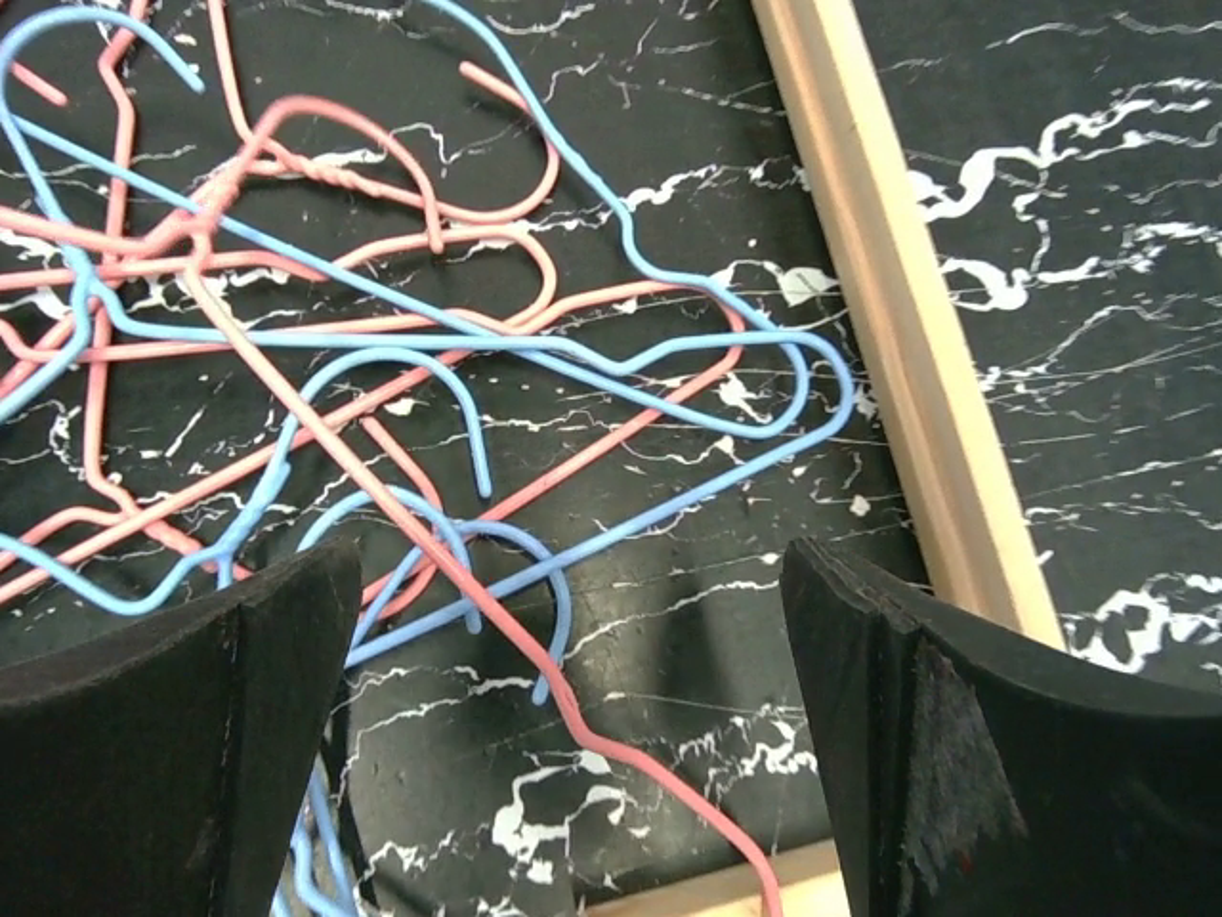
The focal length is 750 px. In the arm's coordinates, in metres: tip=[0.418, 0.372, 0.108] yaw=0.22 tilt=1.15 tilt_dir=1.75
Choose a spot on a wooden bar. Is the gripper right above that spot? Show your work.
Wooden bar: at (894, 304)
Spot straight below the gripper: (554, 590)
Gap right in the picture ≈ 0.103 m
Gap up in the picture ≈ 0.087 m
Picture right, in the arm's axes = (cos(yaw), sin(yaw)) = (cos(0.22), sin(0.22)) = (0.976, 0.218)
Picture up, in the arm's axes = (-sin(yaw), cos(yaw)) = (-0.218, 0.976)
Move = gap right × picture right + gap up × picture up = 0.103 × (0.976, 0.218) + 0.087 × (-0.218, 0.976) = (0.082, 0.107) m
Goal = tip + move = (0.418, 0.372) + (0.082, 0.107) = (0.500, 0.479) m
Distance to move = √(0.082² + 0.107²) = 0.135 m
Lined up (within 0.02 m)? 0.135 ≥ 0.02, so no
